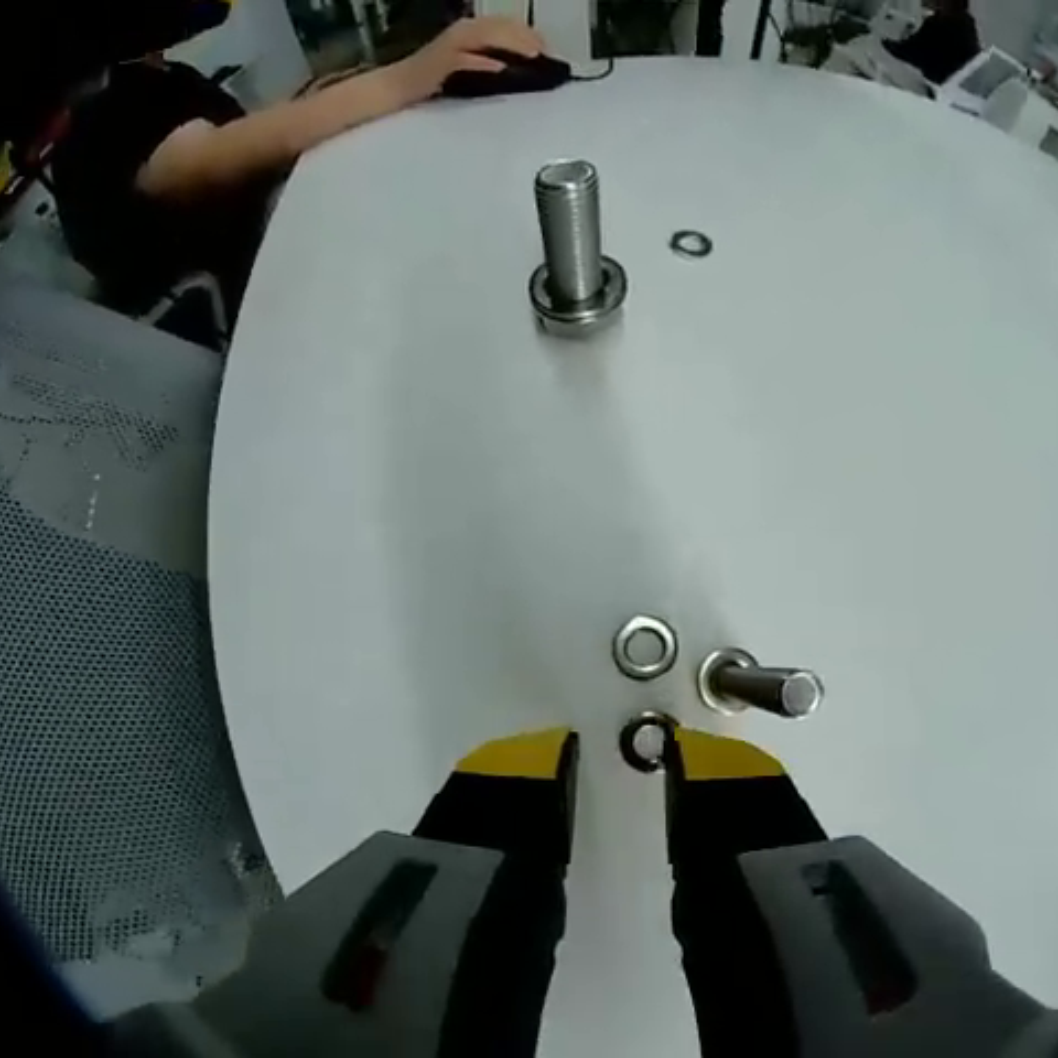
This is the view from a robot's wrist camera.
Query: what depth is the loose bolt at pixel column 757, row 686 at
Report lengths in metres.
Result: 0.090
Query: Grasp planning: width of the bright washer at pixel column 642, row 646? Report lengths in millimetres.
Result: 20
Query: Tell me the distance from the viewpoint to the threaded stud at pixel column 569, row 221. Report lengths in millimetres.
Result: 119
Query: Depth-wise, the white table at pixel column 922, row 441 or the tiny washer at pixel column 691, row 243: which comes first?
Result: white table
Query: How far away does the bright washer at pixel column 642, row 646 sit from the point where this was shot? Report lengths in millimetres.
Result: 137
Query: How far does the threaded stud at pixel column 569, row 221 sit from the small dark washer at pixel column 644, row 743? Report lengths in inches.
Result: 6.3
